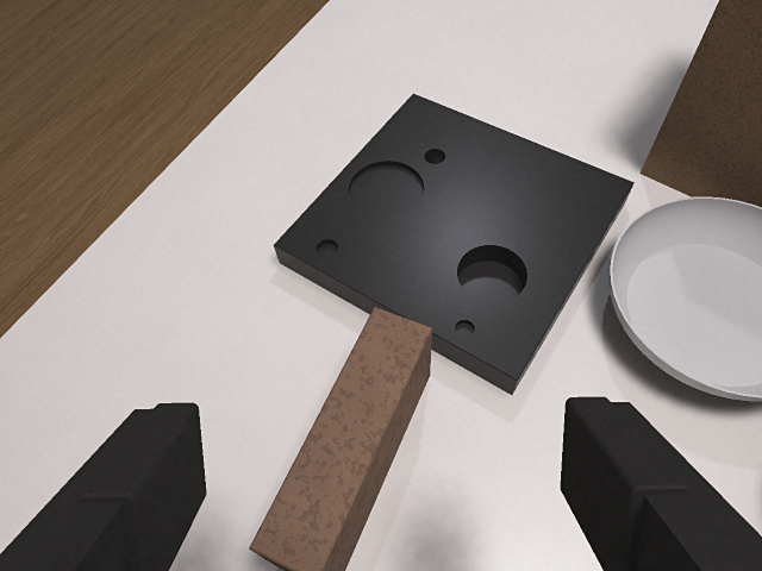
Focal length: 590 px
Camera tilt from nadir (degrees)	32°
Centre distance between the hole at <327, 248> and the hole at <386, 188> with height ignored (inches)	2.2 inches
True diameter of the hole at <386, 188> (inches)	1.8 inches
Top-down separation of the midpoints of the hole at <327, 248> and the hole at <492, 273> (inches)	3.7 inches
